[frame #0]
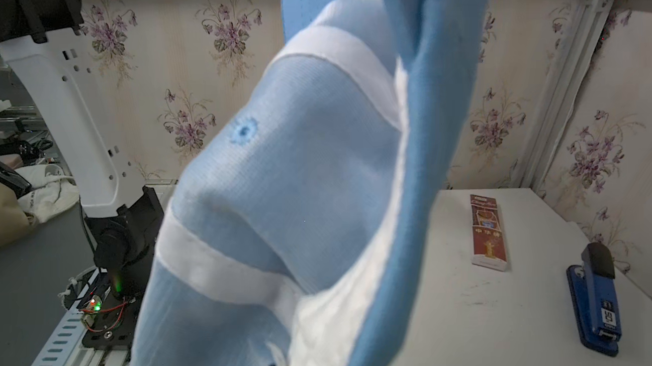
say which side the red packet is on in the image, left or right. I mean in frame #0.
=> right
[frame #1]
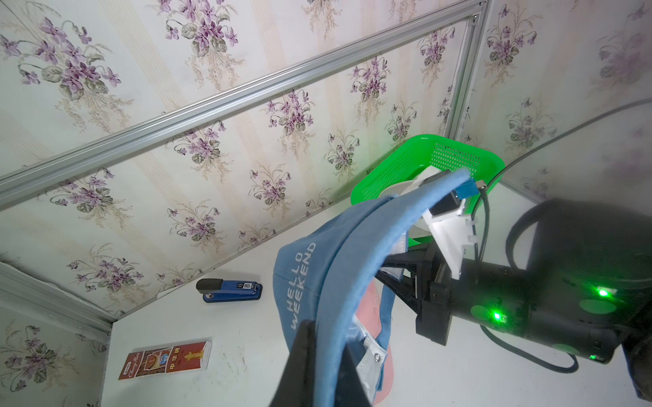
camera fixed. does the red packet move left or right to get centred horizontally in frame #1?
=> right
